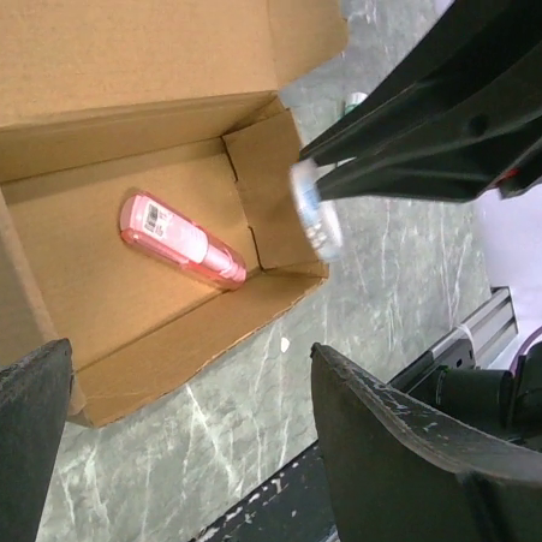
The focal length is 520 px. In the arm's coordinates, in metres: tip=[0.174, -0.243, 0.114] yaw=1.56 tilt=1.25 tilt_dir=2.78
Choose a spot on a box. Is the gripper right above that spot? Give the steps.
Box: pixel (112, 93)
Spot straight below the gripper: (23, 365)
Offset right in the image ≈ -0.002 m
Offset up in the image ≈ 0.102 m
Image right, in the arm's axes = (cos(yaw), sin(yaw)) = (cos(1.56), sin(1.56)) = (0.011, 1.000)
Image up, in the arm's axes = (-sin(yaw), cos(yaw)) = (-1.000, 0.011)
Move = offset right × image right + offset up × image up = -0.002 × (0.011, 1.000) + 0.102 × (-1.000, 0.011) = (-0.102, -0.001) m
New position = tip + move = (0.174, -0.243) + (-0.102, -0.001) = (0.072, -0.244) m
Distance to move = √((-0.102)² + (-0.001)²) = 0.102 m
Lined up (within 0.02 m)? 0.102 ≥ 0.02, so no
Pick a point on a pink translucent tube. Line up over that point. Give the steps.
Pink translucent tube: pixel (161, 233)
Spot straight below the gripper: (23, 365)
Offset right in the image ≈ 0.055 m
Offset up in the image ≈ 0.067 m
Image right, in the arm's axes = (cos(yaw), sin(yaw)) = (cos(1.56), sin(1.56)) = (0.011, 1.000)
Image up, in the arm's axes = (-sin(yaw), cos(yaw)) = (-1.000, 0.011)
Move = offset right × image right + offset up × image up = 0.055 × (0.011, 1.000) + 0.067 × (-1.000, 0.011) = (-0.066, 0.056) m
New position = tip + move = (0.174, -0.243) + (-0.066, 0.056) = (0.108, -0.187) m
Distance to move = √((-0.066)² + 0.056²) = 0.087 m
Already lined up (within 0.02 m)? 0.087 ≥ 0.02, so no
